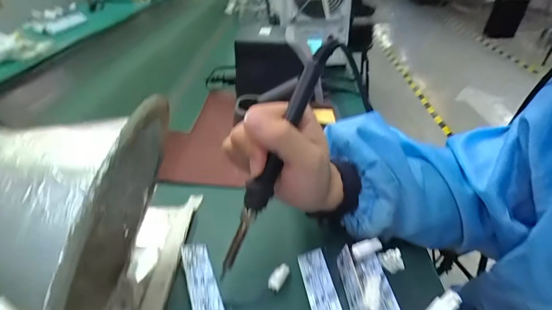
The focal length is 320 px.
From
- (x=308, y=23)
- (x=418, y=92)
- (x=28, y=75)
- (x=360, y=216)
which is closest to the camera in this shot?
(x=360, y=216)

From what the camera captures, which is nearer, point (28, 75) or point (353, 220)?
point (353, 220)

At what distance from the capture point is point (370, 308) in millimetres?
242

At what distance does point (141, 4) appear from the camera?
1.820m

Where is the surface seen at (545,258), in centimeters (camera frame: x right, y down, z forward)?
(24.1, 9.3, 28.9)

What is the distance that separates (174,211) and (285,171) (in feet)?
0.576

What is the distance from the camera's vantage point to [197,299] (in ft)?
0.849

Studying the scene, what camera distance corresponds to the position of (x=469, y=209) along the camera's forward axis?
0.354 m

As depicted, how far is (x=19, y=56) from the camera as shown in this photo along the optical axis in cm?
90.7

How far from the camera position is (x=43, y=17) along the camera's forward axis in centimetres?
135.5

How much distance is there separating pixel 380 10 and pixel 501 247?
1875mm

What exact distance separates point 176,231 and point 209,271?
67mm

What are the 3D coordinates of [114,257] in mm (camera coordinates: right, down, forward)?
(-133, 84, 265)

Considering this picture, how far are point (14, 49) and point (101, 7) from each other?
91.4 centimetres

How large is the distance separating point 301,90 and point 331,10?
48.4 cm

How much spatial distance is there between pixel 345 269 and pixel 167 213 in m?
0.201

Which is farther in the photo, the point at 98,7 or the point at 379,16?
the point at 379,16

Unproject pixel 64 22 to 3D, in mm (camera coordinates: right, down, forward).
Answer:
(-778, -489, 1187)

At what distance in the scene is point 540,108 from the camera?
0.296 metres

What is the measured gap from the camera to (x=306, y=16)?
2.096ft

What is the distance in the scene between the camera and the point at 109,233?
0.269 meters

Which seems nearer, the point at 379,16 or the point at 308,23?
the point at 308,23

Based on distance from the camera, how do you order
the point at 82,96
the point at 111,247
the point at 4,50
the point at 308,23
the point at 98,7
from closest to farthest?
the point at 111,247, the point at 308,23, the point at 4,50, the point at 82,96, the point at 98,7
